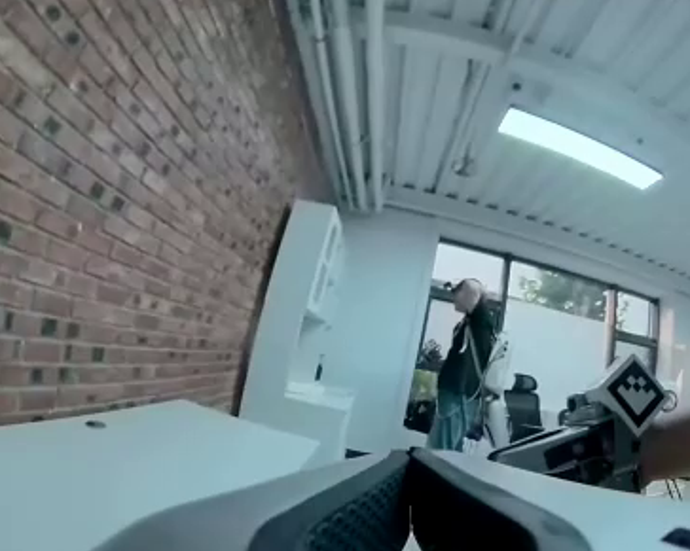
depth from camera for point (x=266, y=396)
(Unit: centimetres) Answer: 151.3 cm
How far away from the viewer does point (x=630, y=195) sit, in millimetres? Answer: 1853 mm
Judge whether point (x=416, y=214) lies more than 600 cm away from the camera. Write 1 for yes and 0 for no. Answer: 0
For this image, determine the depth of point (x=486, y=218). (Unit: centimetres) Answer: 291.5 cm
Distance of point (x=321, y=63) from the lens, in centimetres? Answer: 142.9 cm
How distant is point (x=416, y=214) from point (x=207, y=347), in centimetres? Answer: 254.1 cm
